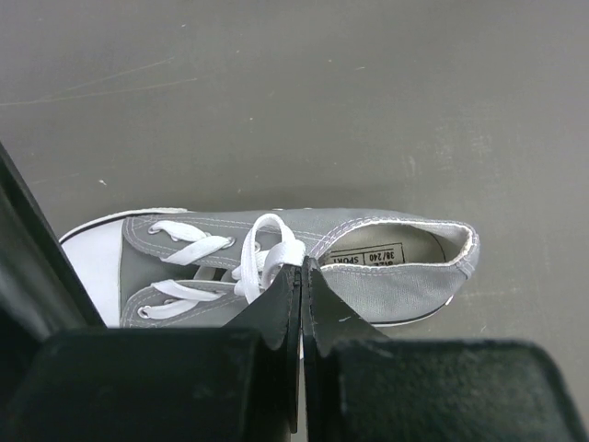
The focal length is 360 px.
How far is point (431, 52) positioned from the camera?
0.263 m

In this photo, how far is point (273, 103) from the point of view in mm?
269

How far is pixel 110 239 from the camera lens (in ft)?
0.699

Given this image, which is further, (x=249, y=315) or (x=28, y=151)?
(x=28, y=151)

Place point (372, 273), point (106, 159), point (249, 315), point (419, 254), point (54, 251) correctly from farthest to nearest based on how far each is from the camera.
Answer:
point (106, 159) > point (419, 254) > point (372, 273) > point (54, 251) > point (249, 315)

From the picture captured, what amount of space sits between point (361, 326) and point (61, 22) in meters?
0.361

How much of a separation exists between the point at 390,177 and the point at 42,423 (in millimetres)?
242

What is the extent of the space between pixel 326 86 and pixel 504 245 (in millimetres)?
167

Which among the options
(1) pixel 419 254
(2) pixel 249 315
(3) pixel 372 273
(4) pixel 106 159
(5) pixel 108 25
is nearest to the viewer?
(2) pixel 249 315

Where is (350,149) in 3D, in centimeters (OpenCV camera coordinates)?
(3.6, -5.1, 25.7)

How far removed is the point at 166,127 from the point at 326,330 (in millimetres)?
243

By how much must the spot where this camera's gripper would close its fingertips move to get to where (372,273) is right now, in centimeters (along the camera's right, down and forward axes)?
(3.9, 0.9, 4.6)

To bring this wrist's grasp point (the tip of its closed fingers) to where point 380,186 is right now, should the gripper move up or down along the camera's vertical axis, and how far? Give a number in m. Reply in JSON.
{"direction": "up", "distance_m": 0.044}

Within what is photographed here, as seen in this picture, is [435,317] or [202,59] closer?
[435,317]

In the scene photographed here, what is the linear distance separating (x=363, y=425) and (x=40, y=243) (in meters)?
0.117

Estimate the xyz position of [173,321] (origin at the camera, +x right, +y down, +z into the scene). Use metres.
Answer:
(-0.074, 0.059, 0.212)

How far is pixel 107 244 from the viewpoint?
21.3cm

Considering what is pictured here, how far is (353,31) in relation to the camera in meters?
0.272

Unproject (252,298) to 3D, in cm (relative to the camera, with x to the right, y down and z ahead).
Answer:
(-2.3, 3.8, 17.7)

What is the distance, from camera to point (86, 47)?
29.3 cm

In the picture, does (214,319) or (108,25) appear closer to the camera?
(214,319)

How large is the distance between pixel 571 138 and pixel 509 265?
99 mm

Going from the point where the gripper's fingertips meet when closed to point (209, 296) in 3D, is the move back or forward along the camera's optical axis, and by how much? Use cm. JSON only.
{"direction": "forward", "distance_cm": 5.1}

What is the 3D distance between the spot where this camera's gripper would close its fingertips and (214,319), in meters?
0.091

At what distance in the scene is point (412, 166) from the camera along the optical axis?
0.821 feet

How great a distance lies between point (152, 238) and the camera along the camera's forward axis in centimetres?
20.5

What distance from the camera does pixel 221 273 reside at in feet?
0.649
